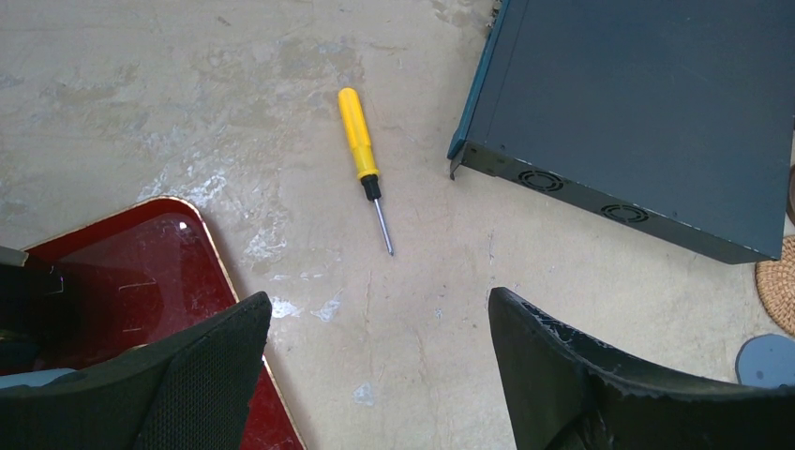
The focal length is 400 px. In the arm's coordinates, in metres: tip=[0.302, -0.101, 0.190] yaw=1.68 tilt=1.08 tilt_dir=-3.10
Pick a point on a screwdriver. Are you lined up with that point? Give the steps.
Screwdriver: at (352, 112)
Spot straight below the gripper: (361, 314)
Gap right in the picture ≈ -0.014 m
Gap up in the picture ≈ 0.163 m
Picture right, in the arm's axes = (cos(yaw), sin(yaw)) = (cos(1.68), sin(1.68)) = (-0.109, 0.994)
Picture up, in the arm's axes = (-sin(yaw), cos(yaw)) = (-0.994, -0.109)
Move = gap right · picture right + gap up · picture up = -0.014 · (-0.109, 0.994) + 0.163 · (-0.994, -0.109) = (-0.160, -0.032) m
Goal = tip + move = (0.302, -0.101) + (-0.160, -0.032) = (0.142, -0.133) m
Length of the move = √((-0.160)² + (-0.032)²) = 0.163 m
Lined up (within 0.02 m)? 0.163 ≥ 0.02, so no
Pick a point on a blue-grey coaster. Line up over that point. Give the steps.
Blue-grey coaster: at (766, 356)
Spot straight below the gripper: (361, 314)
Gap right in the picture ≈ 0.365 m
Gap up in the picture ≈ -0.034 m
Picture right, in the arm's axes = (cos(yaw), sin(yaw)) = (cos(1.68), sin(1.68)) = (-0.109, 0.994)
Picture up, in the arm's axes = (-sin(yaw), cos(yaw)) = (-0.994, -0.109)
Move = gap right · picture right + gap up · picture up = 0.365 · (-0.109, 0.994) + (-0.034) · (-0.994, -0.109) = (-0.006, 0.367) m
Goal = tip + move = (0.302, -0.101) + (-0.006, 0.367) = (0.296, 0.266) m
Length of the move = √((-0.006)² + 0.367²) = 0.367 m
Lined up to begin with (within 0.02 m)? 0.367 ≥ 0.02, so no
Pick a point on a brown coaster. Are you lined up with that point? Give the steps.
Brown coaster: at (773, 271)
Spot straight below the gripper: (361, 314)
Gap right in the picture ≈ 0.387 m
Gap up in the picture ≈ 0.044 m
Picture right, in the arm's axes = (cos(yaw), sin(yaw)) = (cos(1.68), sin(1.68)) = (-0.109, 0.994)
Picture up, in the arm's axes = (-sin(yaw), cos(yaw)) = (-0.994, -0.109)
Move = gap right · picture right + gap up · picture up = 0.387 · (-0.109, 0.994) + 0.044 · (-0.994, -0.109) = (-0.086, 0.380) m
Goal = tip + move = (0.302, -0.101) + (-0.086, 0.380) = (0.216, 0.279) m
Length of the move = √((-0.086)² + 0.380²) = 0.390 m
Lined up (within 0.02 m)? 0.390 ≥ 0.02, so no
